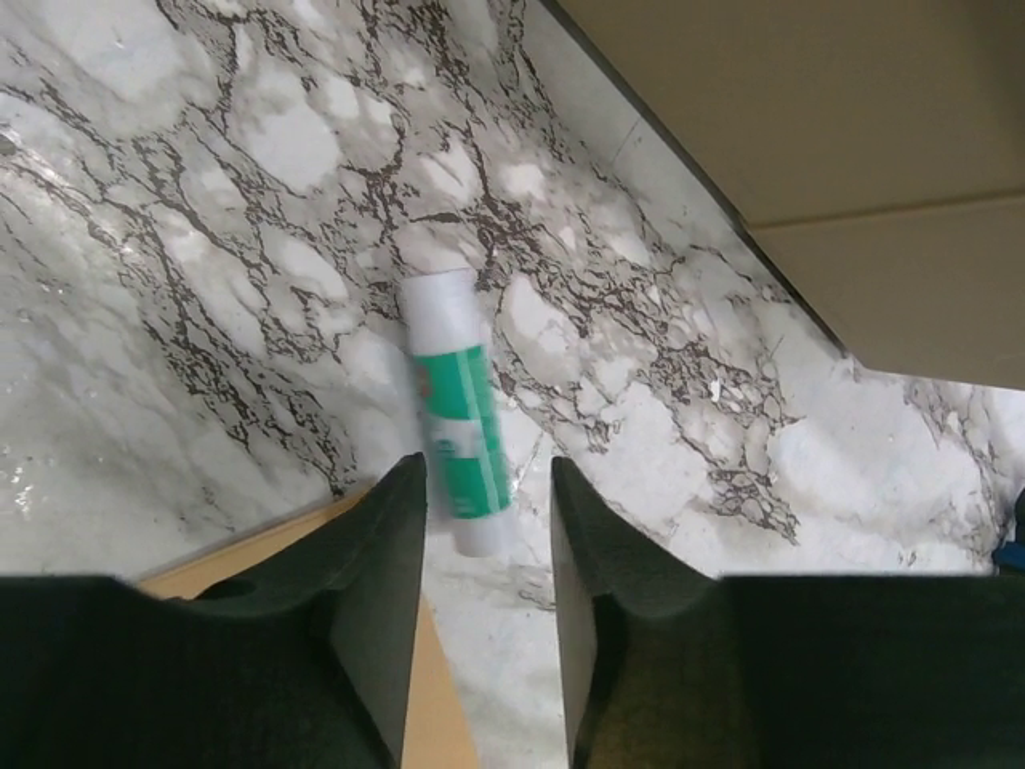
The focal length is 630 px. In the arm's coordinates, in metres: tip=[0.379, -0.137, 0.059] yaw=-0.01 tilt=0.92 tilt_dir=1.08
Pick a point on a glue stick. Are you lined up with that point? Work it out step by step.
Glue stick: at (439, 303)
Where the gripper would land if lowered straight down: (421, 445)
Error right in the image ≈ 0.005 m
Error up in the image ≈ 0.041 m
Image right, in the arm's axes = (cos(yaw), sin(yaw)) = (cos(-0.01), sin(-0.01)) = (1.000, -0.010)
Image up, in the arm's axes = (-sin(yaw), cos(yaw)) = (0.010, 1.000)
Move = error right × image right + error up × image up = 0.005 × (1.000, -0.010) + 0.041 × (0.010, 1.000) = (0.005, 0.041) m
Goal = tip + move = (0.379, -0.137) + (0.005, 0.041) = (0.384, -0.096) m
Distance to move = √(0.005² + 0.041²) = 0.041 m
Lined up (within 0.02 m)? 0.041 ≥ 0.02, so no
